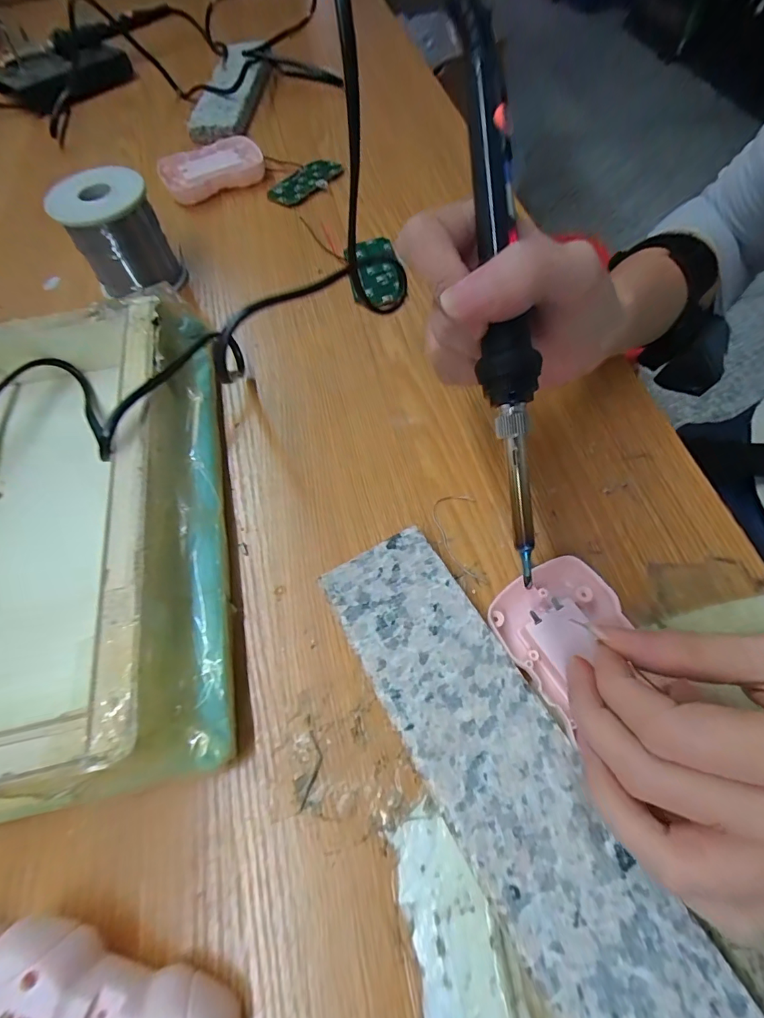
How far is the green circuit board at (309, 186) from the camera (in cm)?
39.4
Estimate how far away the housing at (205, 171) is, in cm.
39.7
